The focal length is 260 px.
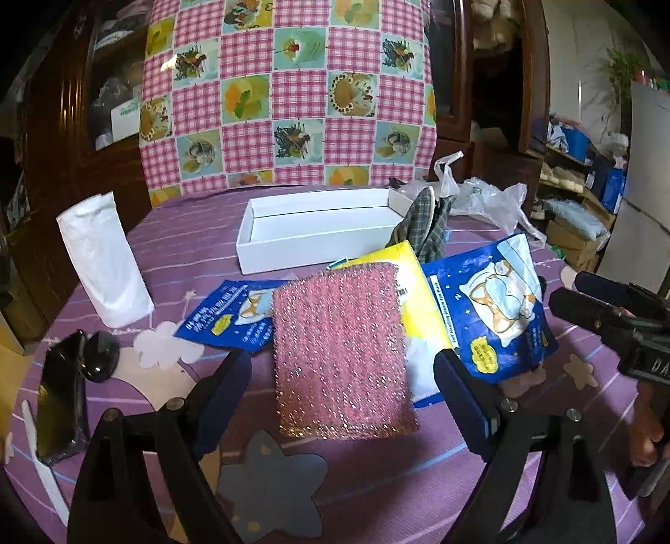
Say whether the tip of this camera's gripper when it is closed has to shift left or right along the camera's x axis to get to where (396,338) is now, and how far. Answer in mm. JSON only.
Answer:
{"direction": "right", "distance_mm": 31}

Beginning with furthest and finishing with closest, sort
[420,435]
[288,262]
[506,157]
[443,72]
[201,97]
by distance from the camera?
[506,157], [443,72], [201,97], [288,262], [420,435]

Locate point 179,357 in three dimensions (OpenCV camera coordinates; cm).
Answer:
(-14.1, 6.7, 18.6)

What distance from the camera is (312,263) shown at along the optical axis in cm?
30.2

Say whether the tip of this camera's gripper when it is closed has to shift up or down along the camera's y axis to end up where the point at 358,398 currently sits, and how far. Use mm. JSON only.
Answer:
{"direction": "down", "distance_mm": 29}

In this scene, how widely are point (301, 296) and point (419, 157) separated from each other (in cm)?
63.4

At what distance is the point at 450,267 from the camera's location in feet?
0.58

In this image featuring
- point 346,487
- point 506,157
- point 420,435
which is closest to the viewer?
point 346,487

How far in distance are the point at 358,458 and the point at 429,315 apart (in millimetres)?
99

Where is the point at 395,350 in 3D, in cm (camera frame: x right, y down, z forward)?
(3.0, 3.8, 13.5)

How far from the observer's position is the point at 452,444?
132mm

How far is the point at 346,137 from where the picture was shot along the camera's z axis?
562 millimetres

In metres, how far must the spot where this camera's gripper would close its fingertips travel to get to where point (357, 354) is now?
0.01

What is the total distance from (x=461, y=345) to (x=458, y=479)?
0.09 m

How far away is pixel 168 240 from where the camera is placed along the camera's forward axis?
382 mm

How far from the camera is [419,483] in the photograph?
0.11 m

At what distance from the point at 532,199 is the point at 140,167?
4.392 feet

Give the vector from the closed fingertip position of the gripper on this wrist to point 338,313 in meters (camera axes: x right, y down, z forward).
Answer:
(-0.001, -0.016, 0.015)

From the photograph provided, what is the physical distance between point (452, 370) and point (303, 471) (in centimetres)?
10.7

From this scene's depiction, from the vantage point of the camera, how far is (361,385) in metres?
0.13

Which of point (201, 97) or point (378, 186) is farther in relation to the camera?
point (378, 186)

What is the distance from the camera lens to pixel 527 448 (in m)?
0.04

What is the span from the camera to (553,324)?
8.49 inches

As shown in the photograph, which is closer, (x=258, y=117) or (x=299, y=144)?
(x=258, y=117)

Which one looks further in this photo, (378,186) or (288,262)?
(378,186)

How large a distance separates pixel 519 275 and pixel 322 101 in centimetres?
55.8

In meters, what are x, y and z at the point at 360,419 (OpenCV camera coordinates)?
(0.011, 0.075, 0.126)
